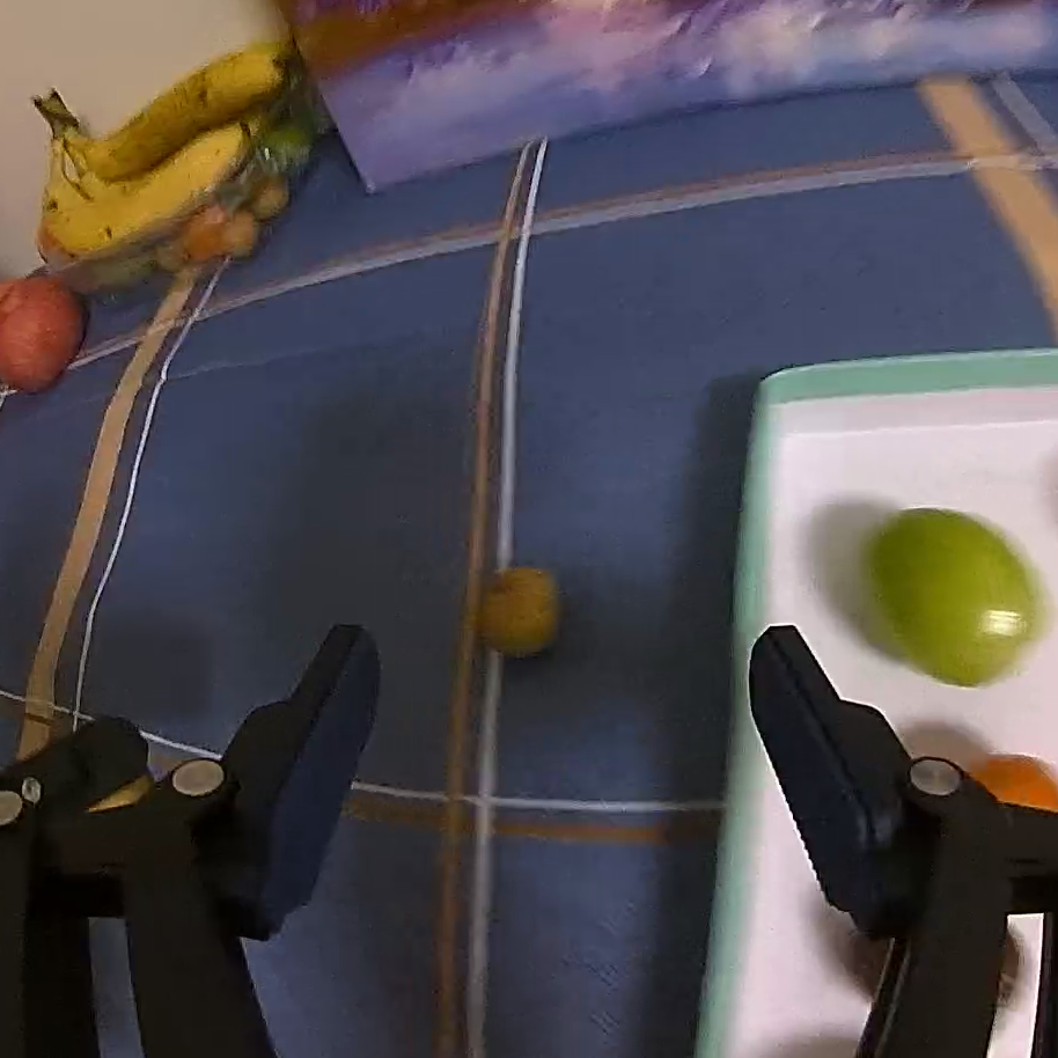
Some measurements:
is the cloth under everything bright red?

no, it's blue with stripes

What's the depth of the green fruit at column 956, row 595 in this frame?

13.7 cm or so.

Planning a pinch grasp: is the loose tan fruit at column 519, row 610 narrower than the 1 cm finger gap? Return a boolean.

false

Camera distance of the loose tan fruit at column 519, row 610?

That's 18.9 cm.

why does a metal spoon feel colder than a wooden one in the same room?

metal conducts heat away from your hand faster than wood does.

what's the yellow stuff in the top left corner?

a bunch of bananas

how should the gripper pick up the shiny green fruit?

gently, from both sides, without squeezing hard

